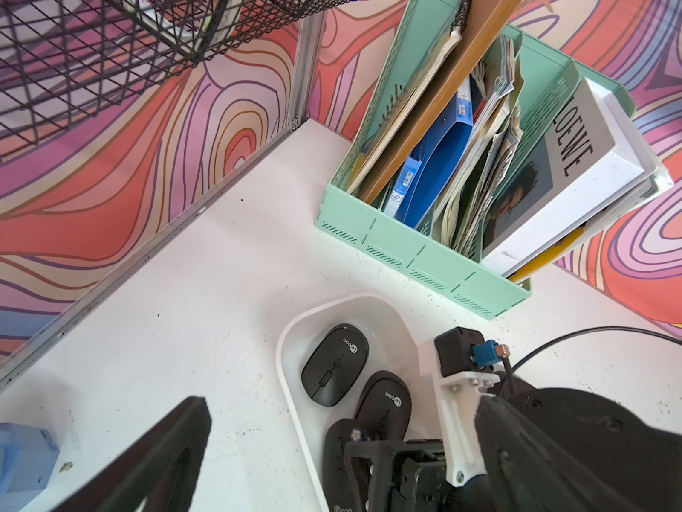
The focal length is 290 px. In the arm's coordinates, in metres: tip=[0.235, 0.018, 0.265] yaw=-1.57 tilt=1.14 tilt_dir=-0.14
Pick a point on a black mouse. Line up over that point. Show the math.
Black mouse: pixel (332, 370)
Going straight down, the gripper lands at: (266, 460)
Gap right in the picture ~ 0.059 m
Gap up in the picture ~ 0.079 m
Picture right, in the arm's axes = (cos(yaw), sin(yaw)) = (cos(-1.57), sin(-1.57)) = (0.001, -1.000)
Picture up, in the arm's axes = (-sin(yaw), cos(yaw)) = (1.000, 0.001)
Move = gap right * picture right + gap up * picture up = 0.059 * (0.001, -1.000) + 0.079 * (1.000, 0.001) = (0.079, -0.059) m
Target = tip + move = (0.235, 0.018) + (0.079, -0.059) = (0.314, -0.041) m
Length of the move = sqrt(0.079**2 + (-0.059)**2) = 0.099 m
Lined up before moving (within 0.02 m)? 0.099 >= 0.02, so no
